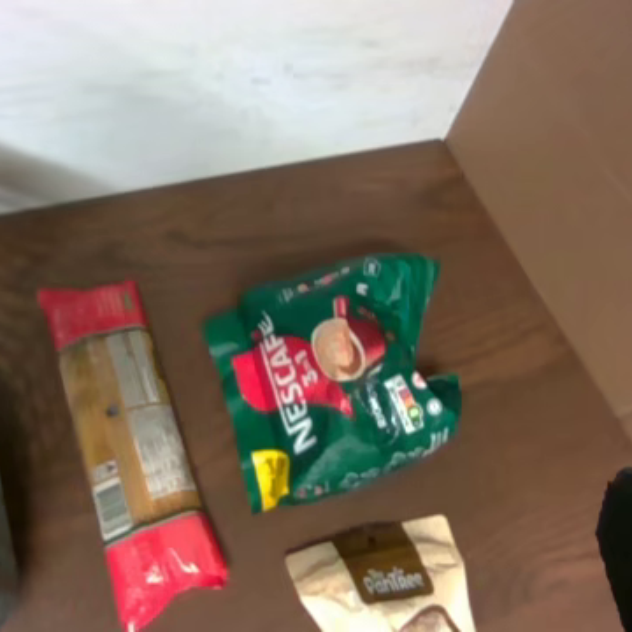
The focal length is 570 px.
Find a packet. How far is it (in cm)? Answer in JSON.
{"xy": [162, 550], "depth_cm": 44.9}
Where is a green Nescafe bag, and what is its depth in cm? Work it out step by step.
Pixel: (341, 415)
Edge pixels: (314, 273), (369, 480)
Span in the image = sqrt((369 - 314)^2 + (480 - 273)^2) = 214 px
True span: about 18.9 cm
Depth = focal length * true span / span in the image = 570 * 18.9 / 214 = 50.3 cm
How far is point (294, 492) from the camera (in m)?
0.467
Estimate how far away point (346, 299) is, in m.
0.502
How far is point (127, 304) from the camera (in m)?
0.559
